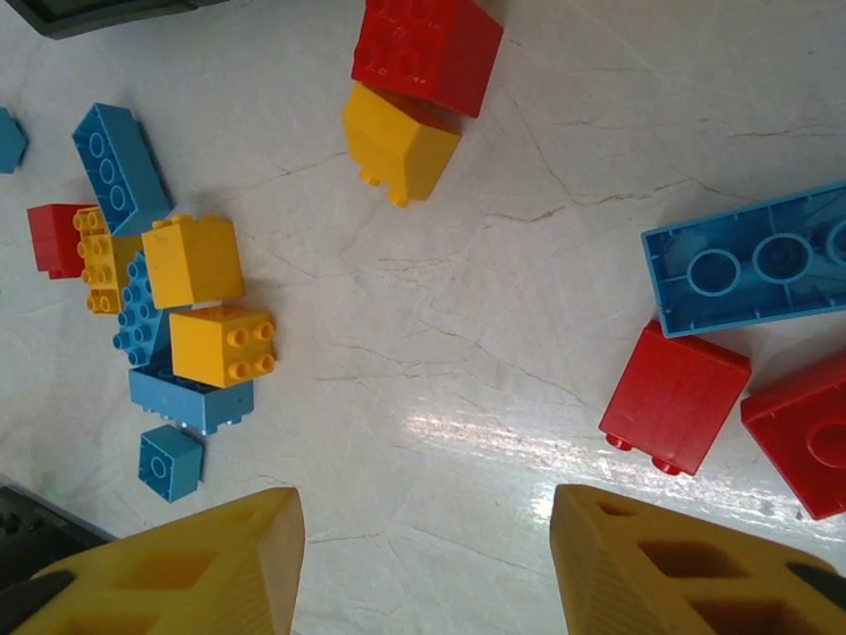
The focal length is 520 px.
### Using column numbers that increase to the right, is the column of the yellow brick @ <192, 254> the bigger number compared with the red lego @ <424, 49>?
no

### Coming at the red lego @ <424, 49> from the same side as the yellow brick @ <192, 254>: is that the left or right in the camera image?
left

